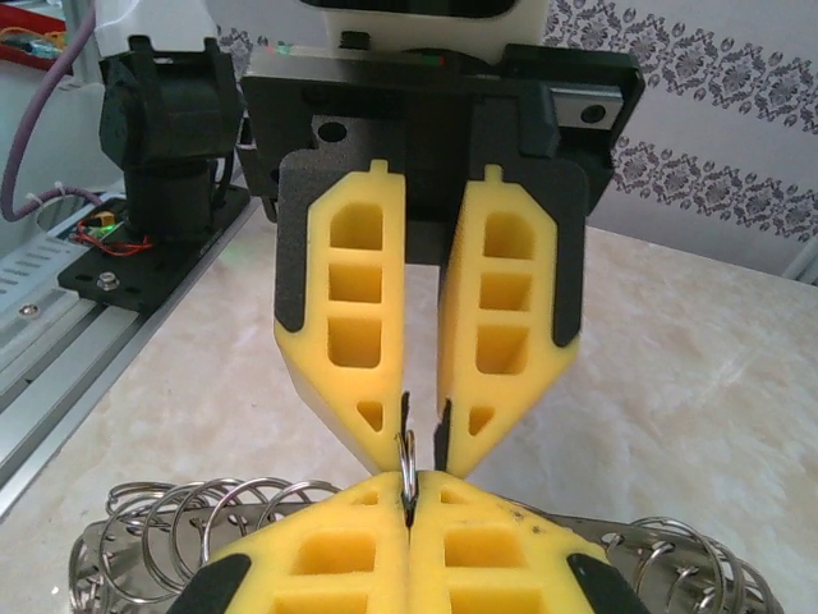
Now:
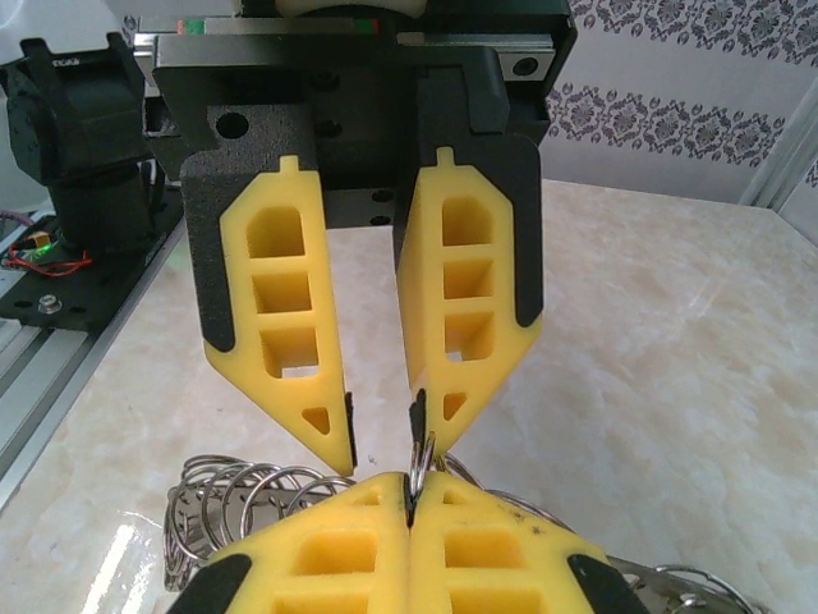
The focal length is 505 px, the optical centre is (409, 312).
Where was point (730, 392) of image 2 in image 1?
[759, 464]
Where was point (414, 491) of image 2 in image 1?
on the gripper
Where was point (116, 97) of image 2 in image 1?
[203, 97]
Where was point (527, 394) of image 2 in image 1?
[553, 435]
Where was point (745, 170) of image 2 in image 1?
[793, 244]
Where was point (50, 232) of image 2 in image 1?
[115, 213]
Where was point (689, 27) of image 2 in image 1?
[753, 98]
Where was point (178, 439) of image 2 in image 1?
[211, 428]
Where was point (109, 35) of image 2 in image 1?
[206, 39]
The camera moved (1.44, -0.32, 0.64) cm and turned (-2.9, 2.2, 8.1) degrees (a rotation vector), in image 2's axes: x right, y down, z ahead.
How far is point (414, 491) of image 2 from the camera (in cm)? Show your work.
Match in image 1: it moves with the camera, so can't triangulate
Depth ~ 8.2 cm
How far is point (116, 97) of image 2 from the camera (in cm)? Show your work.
Match in image 1: (203, 97)
Lens distortion: small
Corrected for the turn = (203, 97) rotated by (2.9, -2.2, -8.1) degrees = (144, 96)
Disparity in x = 144 - 116 = 28 px
Pixels from centre = 144 - 409 = -265 px
Depth = (focal length * move right - pixels from centre * move ahead) / disparity = (505 * 1.44 - (-265) * 0.64) / 28 = (727.2 - (-169.6)) / 28 = 896.8 / 28 = 32.0 cm
